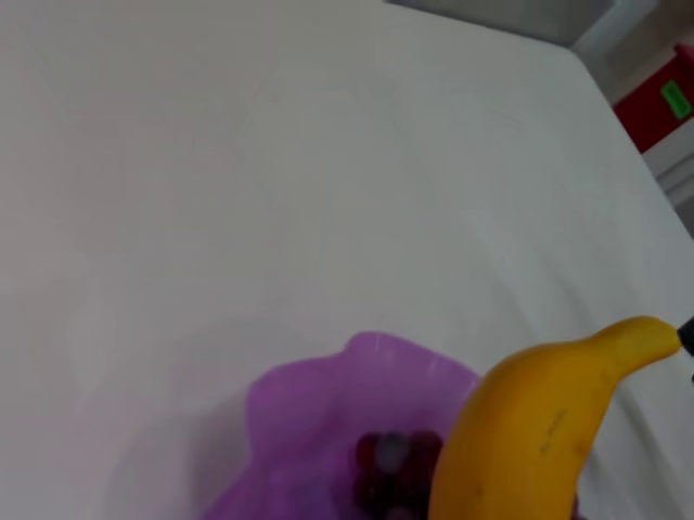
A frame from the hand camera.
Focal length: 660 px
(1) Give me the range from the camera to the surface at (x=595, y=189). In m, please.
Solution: roughly 0.626m
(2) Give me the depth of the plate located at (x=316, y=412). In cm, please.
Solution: roughly 32.2cm
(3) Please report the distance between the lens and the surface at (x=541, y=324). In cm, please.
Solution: roughly 47.3cm
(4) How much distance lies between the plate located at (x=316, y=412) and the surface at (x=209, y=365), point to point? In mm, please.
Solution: roughly 56mm
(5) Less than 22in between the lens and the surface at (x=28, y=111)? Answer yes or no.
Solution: yes
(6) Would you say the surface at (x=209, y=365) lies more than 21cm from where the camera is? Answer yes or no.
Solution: yes
